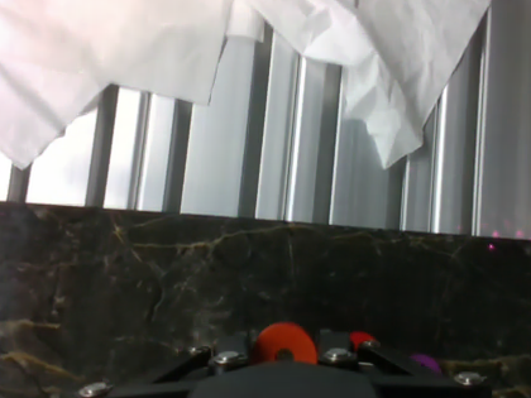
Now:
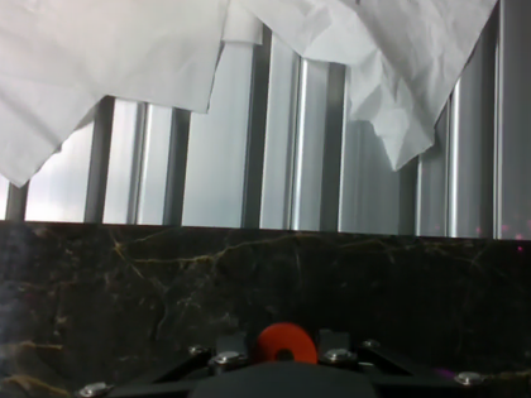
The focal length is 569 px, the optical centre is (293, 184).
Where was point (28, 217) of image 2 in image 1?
[29, 200]
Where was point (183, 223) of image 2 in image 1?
[182, 210]
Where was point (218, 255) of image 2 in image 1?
[214, 243]
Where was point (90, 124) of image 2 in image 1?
[94, 110]
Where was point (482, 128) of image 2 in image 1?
[467, 131]
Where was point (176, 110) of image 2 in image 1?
[178, 101]
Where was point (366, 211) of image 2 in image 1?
[356, 206]
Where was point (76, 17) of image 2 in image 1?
[83, 5]
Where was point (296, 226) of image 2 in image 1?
[290, 218]
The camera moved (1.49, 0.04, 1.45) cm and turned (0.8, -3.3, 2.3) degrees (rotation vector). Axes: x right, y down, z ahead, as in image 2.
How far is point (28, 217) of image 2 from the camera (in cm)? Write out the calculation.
In image 1: (29, 200)
Lens distortion: small
With the camera's turn undone = (29, 200) rotated by (-0.8, 3.3, -2.3) degrees = (69, 217)
Disparity in x = 69 − 28 = 41 px
Pixels from centre = 69 − 293 = -224 px
Depth = (focal length × move right − pixels from centre × move ahead) / disparity = (569 × 1.49 − (-224) × 1.45) / 41 = (847.81 − (-324.8)) / 41 = 1172.61 / 41 = 28.6 cm
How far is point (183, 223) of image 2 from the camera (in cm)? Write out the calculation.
In image 1: (182, 210)
Lens distortion: small
With the camera's turn undone = (182, 210) rotated by (-0.8, 3.3, -2.3) degrees = (217, 221)
Disparity in x = 217 − 183 = 34 px
Pixels from centre = 217 − 293 = -76 px
Depth = (focal length × move right − pixels from centre × move ahead) / disparity = (569 × 1.49 − (-76) × 1.45) / 34 = (847.81 − (-110.2)) / 34 = 958.01 / 34 = 28.2 cm
